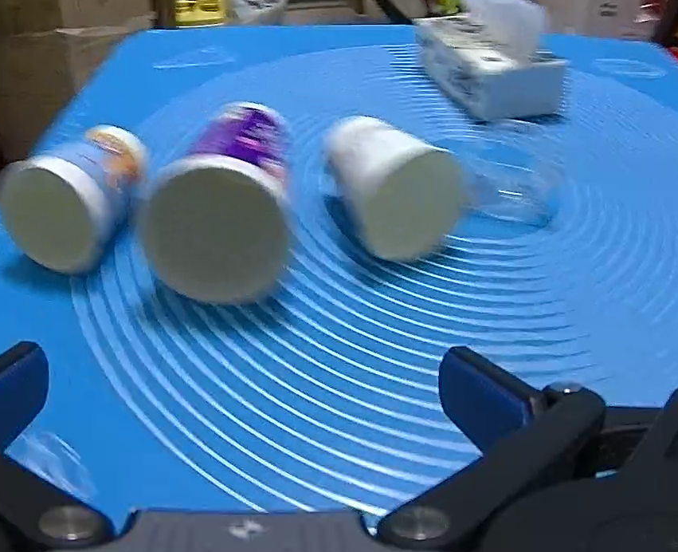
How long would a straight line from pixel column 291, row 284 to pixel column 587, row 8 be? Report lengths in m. 1.541
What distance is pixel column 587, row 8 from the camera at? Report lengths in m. 1.455
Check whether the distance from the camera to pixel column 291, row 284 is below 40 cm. yep
